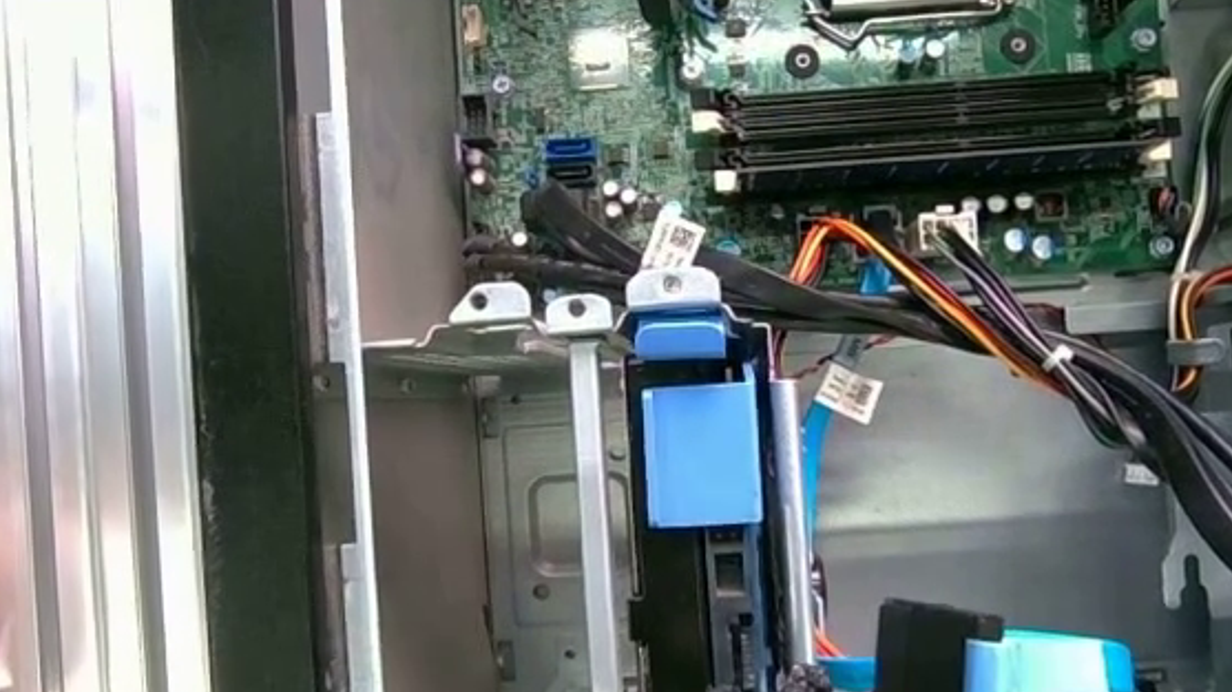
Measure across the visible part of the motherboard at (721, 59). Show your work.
Real span ≈ 24.3 cm
Edges: (461, 59), (1162, 59)
Span in the image = 1162 − 461 = 701 px
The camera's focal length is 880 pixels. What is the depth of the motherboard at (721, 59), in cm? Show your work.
Distance from the camera = focal length × real span ÷ span in the image = 880 × 24.3 ÷ 701 = 30.5 cm
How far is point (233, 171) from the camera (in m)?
0.146
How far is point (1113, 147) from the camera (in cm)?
27.3
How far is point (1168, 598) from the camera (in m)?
0.255
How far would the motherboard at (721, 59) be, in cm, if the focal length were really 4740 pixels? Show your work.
Distance from the camera = focal length × real span ÷ span in the image = 4740 × 24.3 ÷ 701 = 164.3 cm
